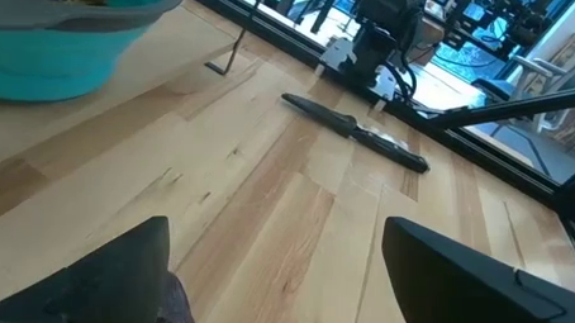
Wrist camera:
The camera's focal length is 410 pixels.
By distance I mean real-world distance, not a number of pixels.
If I drew a straight line from pixel <322, 53> to pixel <89, 299>, how long would it be?
Answer: around 63.7 cm
What's the length of the vector from pixel <38, 124> to pixel <380, 204>?
Answer: around 32.0 cm
How far is pixel <322, 53> from me, looking through this camera?
Answer: around 66.1 cm
How far away does pixel <466, 72> sit from the point where this was shot?
Answer: around 334.7 cm
What's the camera depth reading for pixel <367, 103>?
Answer: around 65.1 cm
Estimate the distance between the camera and pixel <38, 124>.
Answer: around 22.6 cm
How far away from the viewer does pixel <194, 32> sit?
Answer: around 44.1 cm
